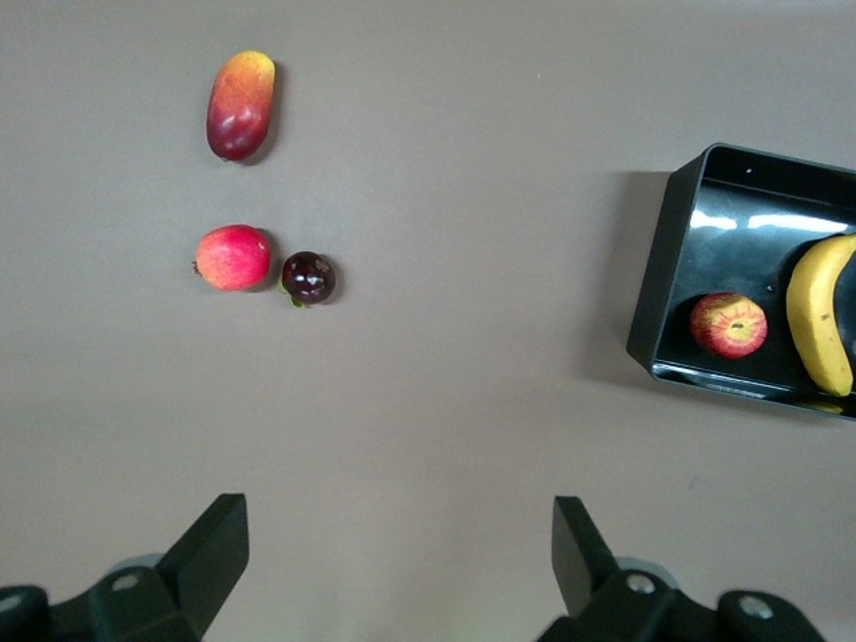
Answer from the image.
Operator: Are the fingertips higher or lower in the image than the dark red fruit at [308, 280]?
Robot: Lower
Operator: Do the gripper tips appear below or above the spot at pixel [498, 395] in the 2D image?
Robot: Below
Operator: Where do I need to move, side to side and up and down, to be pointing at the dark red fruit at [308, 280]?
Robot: Left: 12.8 cm, then up: 7.7 cm
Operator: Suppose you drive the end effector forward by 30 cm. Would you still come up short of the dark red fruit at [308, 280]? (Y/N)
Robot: Y
